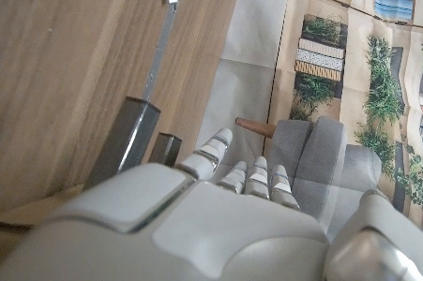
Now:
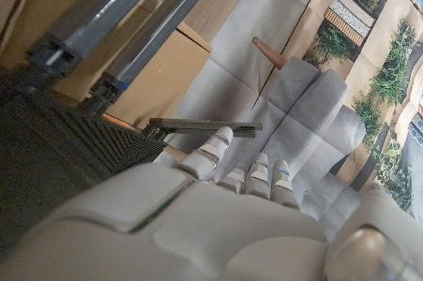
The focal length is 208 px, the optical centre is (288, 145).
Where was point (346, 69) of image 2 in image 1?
[336, 108]
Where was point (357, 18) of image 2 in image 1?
[327, 56]
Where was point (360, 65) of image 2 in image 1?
[348, 97]
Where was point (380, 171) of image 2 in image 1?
[413, 194]
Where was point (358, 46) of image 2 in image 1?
[339, 81]
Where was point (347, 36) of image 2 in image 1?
[324, 77]
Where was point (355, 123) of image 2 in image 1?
[366, 157]
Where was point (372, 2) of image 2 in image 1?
[335, 34]
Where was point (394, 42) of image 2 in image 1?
[371, 61]
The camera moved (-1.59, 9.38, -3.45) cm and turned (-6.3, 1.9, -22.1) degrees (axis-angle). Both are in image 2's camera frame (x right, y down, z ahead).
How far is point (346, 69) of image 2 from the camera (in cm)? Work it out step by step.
Same point in image 1: (336, 108)
Lens distortion: small, but non-square pixels can throw off triangulation
Depth by eye ≈ 55.2 cm
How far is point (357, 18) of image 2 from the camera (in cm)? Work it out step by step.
Same point in image 1: (327, 56)
Lens distortion: small, but non-square pixels can throw off triangulation
Depth by eye ≈ 55.9 cm
